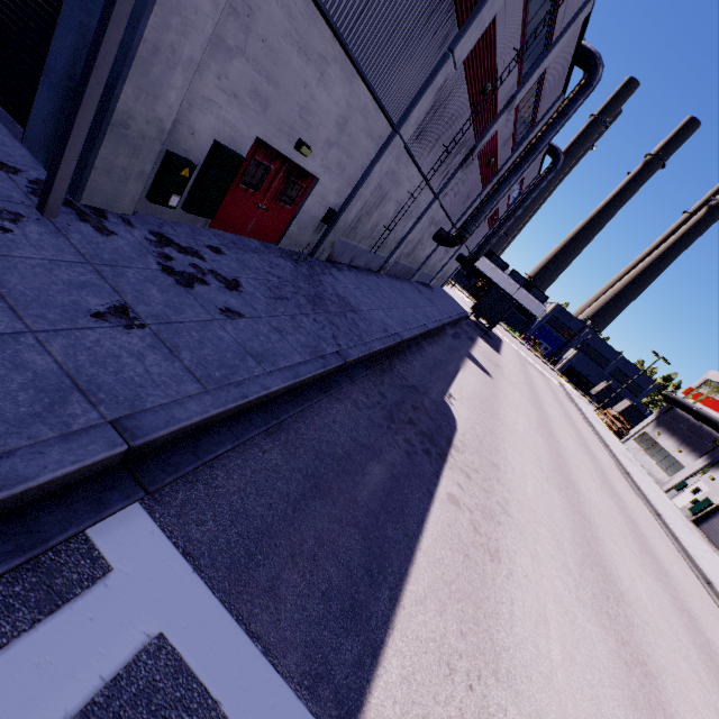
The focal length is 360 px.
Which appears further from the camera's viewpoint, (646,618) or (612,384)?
(612,384)

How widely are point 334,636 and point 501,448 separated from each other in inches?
356

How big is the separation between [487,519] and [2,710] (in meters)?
6.94

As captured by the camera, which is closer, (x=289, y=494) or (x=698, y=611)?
(x=289, y=494)

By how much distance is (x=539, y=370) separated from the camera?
46.2 m

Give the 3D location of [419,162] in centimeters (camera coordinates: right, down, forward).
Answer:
(246, -807, 1471)

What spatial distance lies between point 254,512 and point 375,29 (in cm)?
1020

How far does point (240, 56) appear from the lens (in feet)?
20.8

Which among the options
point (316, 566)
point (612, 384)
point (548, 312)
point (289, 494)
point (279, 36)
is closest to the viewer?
point (316, 566)

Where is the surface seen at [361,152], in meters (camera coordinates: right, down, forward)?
(0.05, -6.42, 11.13)

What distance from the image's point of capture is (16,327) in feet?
11.4

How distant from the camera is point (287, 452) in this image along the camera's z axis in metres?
4.96

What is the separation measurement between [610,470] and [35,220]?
26911mm

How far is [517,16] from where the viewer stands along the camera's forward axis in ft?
40.4

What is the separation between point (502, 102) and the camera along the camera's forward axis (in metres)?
16.8

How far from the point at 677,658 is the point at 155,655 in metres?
10.9

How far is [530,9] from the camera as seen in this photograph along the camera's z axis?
42.4 feet

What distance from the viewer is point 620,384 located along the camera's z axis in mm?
72875

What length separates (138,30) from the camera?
491 centimetres

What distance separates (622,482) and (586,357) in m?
62.5

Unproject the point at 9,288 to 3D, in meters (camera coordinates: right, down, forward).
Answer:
(-3.67, -0.75, 3.77)

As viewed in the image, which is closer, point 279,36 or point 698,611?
point 279,36

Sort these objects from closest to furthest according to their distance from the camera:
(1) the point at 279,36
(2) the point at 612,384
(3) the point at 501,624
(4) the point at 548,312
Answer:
1. (3) the point at 501,624
2. (1) the point at 279,36
3. (2) the point at 612,384
4. (4) the point at 548,312
